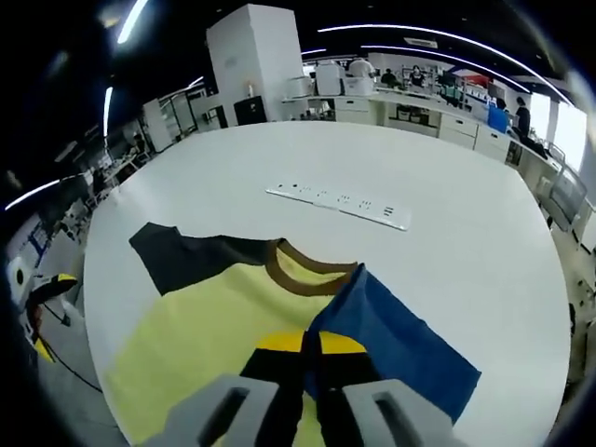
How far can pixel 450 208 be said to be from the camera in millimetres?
305

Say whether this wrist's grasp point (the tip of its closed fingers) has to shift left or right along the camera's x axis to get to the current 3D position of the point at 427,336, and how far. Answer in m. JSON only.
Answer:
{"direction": "right", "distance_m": 0.119}

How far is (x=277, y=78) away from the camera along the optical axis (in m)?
1.990

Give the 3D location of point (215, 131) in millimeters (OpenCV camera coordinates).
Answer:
(-635, -742, 1114)

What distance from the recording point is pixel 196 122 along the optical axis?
14.379ft

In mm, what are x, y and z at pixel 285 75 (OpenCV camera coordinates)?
(-306, -2277, 2049)

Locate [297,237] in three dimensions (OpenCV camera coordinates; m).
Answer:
(-0.015, -0.001, 0.301)

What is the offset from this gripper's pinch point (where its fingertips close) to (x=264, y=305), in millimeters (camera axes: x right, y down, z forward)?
(-61, 24, 92)

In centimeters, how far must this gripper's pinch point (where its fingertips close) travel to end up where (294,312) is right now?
8.8

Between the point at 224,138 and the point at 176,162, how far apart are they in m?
0.283

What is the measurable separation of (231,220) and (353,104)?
79.99 inches

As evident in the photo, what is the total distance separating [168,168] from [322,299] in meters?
0.974

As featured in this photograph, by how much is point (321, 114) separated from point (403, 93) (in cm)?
221.8

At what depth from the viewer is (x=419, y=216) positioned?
0.299 metres

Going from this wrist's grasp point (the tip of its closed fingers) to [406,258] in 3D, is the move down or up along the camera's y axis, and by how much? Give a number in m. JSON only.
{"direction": "up", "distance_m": 0.028}

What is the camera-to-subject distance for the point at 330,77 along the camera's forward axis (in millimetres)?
1606

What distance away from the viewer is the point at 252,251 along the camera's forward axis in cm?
28.5

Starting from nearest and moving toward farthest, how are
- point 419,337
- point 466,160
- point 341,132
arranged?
point 419,337 → point 466,160 → point 341,132

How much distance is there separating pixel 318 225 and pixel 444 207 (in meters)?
0.247

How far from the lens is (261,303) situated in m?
0.223

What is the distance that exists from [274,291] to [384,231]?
0.184 m

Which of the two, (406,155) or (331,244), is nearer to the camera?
(331,244)

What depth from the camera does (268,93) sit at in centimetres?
199.7

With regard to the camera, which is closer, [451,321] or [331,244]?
[451,321]

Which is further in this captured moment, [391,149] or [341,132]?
[341,132]

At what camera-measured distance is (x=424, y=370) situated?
13.6 cm

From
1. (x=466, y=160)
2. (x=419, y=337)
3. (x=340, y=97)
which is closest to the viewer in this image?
(x=419, y=337)
